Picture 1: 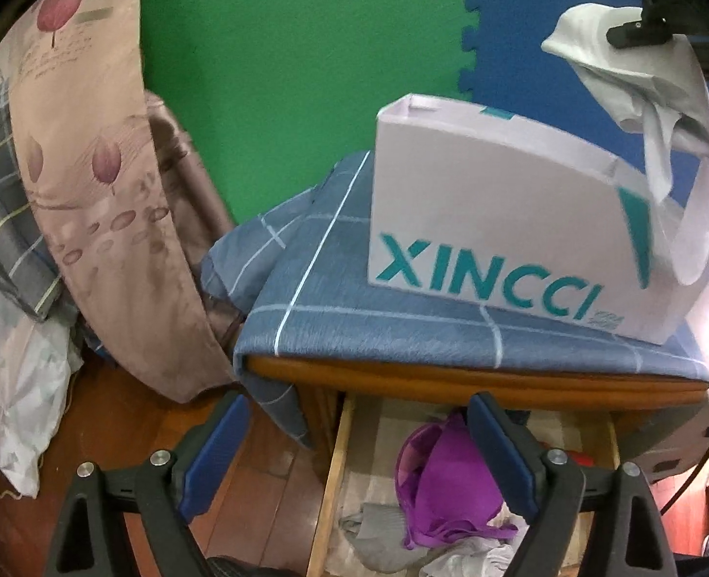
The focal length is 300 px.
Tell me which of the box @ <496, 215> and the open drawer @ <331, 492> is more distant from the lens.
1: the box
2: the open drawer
2
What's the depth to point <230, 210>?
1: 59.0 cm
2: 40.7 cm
1
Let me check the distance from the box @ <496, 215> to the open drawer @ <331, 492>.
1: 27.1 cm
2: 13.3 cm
1
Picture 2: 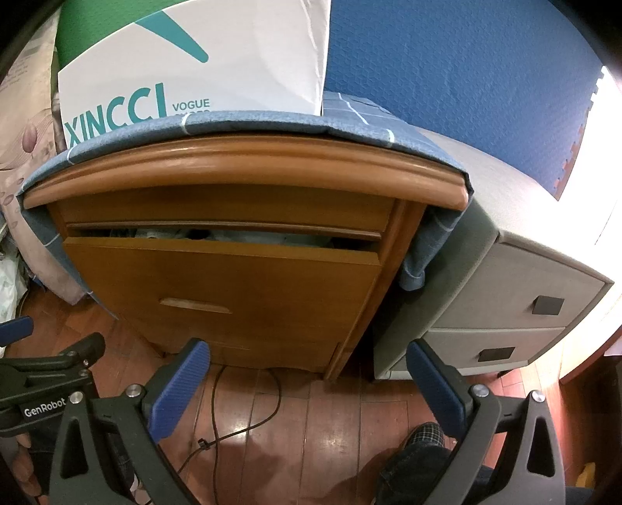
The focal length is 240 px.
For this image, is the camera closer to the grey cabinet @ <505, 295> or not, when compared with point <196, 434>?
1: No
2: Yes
2
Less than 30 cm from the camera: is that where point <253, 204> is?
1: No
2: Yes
2
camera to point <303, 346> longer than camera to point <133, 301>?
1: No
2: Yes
2
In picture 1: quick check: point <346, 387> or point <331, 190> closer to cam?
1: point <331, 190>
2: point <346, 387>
2
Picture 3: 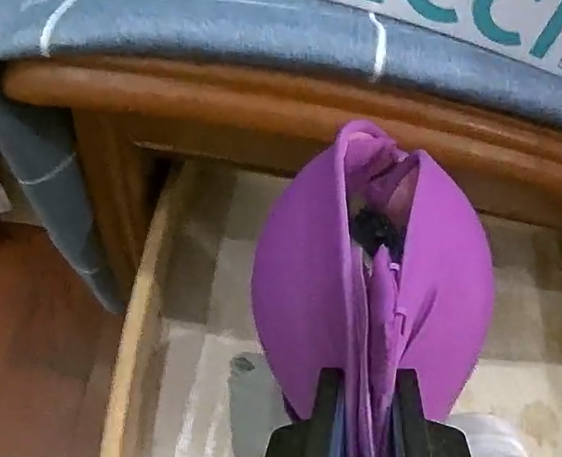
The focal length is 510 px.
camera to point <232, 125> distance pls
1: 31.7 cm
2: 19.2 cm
2
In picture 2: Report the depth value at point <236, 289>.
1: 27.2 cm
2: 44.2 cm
1
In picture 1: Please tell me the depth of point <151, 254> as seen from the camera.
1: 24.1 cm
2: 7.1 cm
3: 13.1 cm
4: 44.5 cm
4
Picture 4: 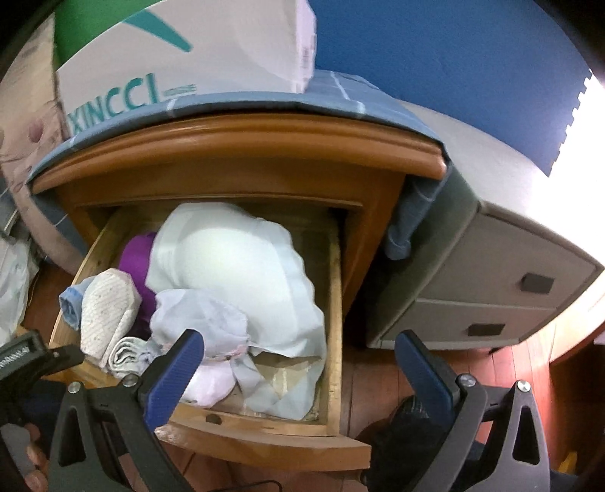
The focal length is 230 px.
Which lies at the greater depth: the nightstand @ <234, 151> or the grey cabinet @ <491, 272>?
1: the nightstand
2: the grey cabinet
2
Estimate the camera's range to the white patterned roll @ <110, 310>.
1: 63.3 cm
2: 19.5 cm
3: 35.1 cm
2
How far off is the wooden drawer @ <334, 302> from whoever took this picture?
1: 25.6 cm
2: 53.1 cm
1
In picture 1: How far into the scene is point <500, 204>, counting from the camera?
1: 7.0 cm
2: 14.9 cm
2
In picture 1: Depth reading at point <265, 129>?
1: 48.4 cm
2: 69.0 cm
1
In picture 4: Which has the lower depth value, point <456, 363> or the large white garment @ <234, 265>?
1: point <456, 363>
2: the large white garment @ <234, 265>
2
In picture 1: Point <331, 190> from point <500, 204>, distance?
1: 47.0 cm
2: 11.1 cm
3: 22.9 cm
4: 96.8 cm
3
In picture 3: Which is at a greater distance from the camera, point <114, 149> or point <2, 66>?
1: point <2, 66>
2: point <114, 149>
2
